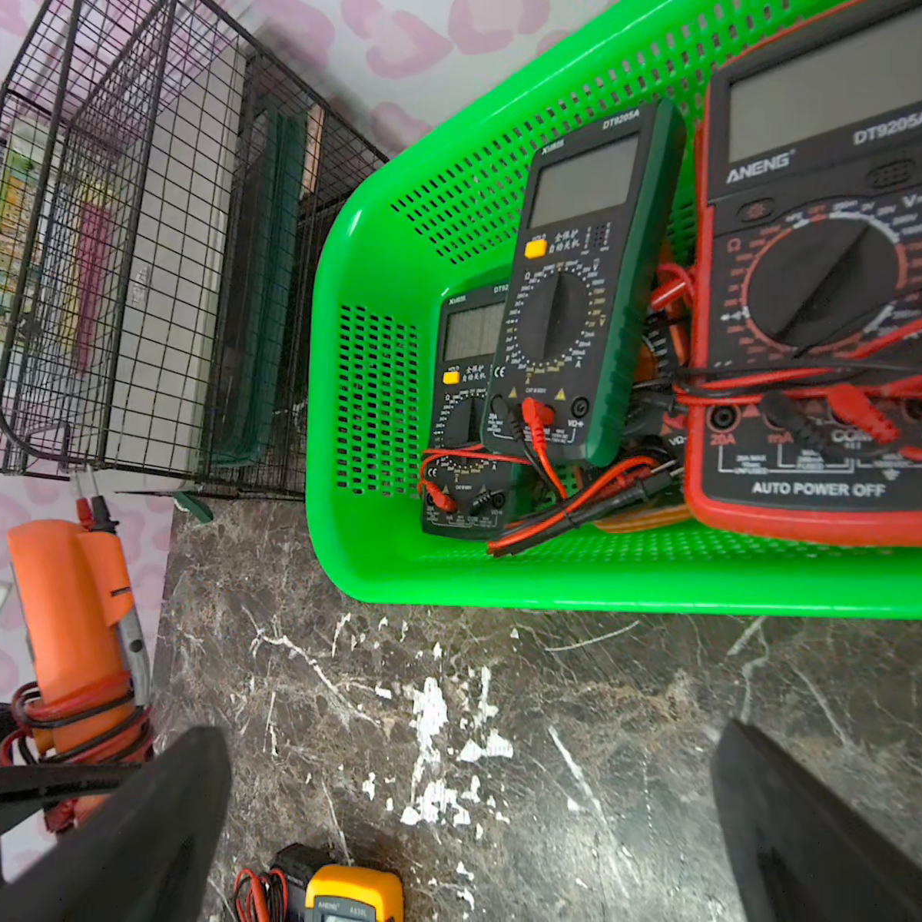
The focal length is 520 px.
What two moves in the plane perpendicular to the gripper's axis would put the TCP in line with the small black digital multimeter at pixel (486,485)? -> right 1.0 centimeters, down 7.4 centimeters
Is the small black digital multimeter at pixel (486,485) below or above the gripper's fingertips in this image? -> above
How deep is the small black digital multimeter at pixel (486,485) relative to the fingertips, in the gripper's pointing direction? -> roughly 23.1 centimeters
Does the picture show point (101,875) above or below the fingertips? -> below
